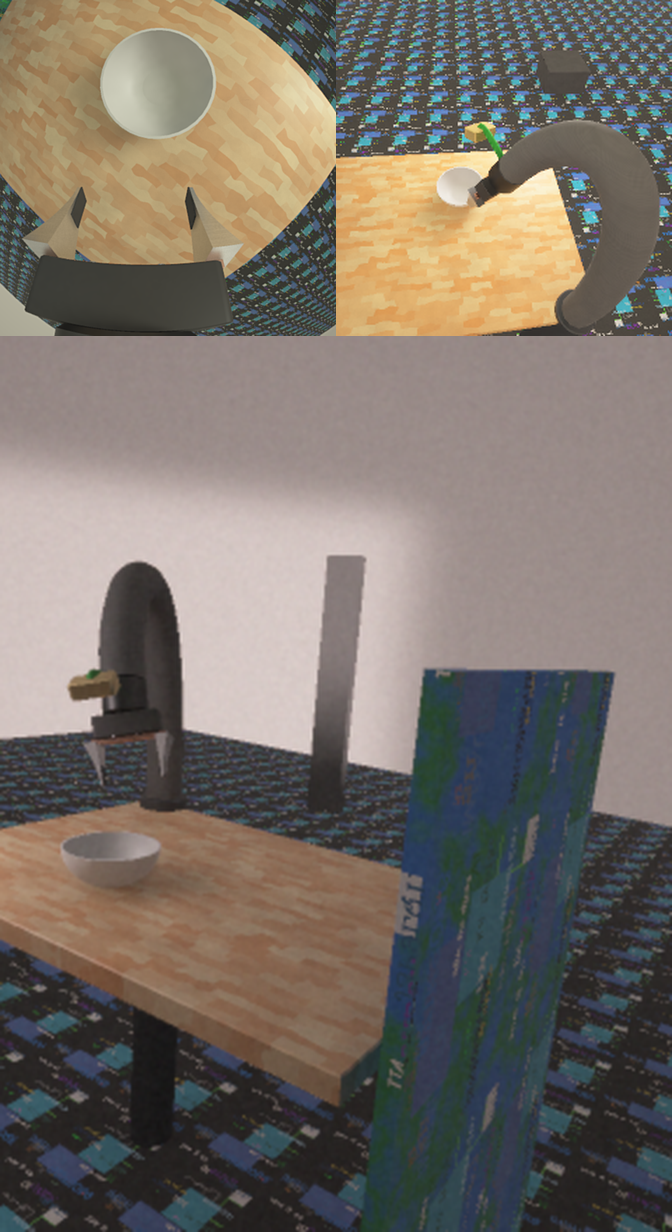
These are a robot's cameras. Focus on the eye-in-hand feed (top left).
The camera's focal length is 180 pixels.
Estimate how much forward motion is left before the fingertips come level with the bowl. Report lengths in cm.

14.0 centimetres

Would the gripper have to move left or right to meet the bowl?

right

